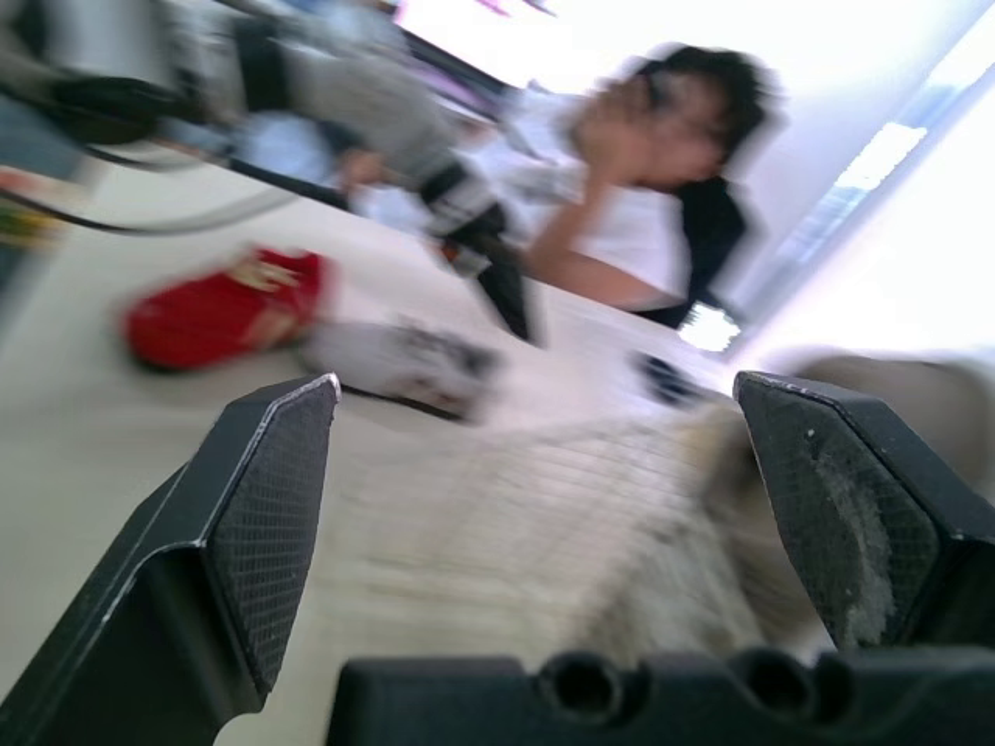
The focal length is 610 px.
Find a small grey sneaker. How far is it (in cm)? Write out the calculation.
Position in the image: (437, 373)
Endpoints: (386, 400), (407, 327)
Apparent size = sqrt((407 - 386)**2 + (400 - 327)**2) = 76 px
Actual size ~ 6.4 cm
Distance from the camera = focal length * actual size / apparent size = 610 * 6.4 / 76 = 51.4 cm
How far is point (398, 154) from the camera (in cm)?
36.9
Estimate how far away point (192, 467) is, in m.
0.07
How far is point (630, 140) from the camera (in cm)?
90.2
